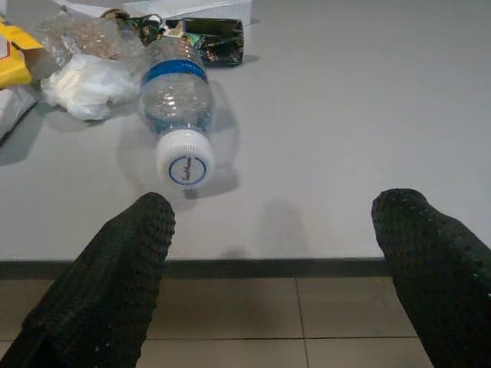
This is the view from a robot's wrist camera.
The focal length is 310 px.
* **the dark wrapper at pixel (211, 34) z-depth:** 31.4cm.
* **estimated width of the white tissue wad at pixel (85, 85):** 6.2cm.
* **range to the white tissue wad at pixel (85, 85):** 23.8cm.
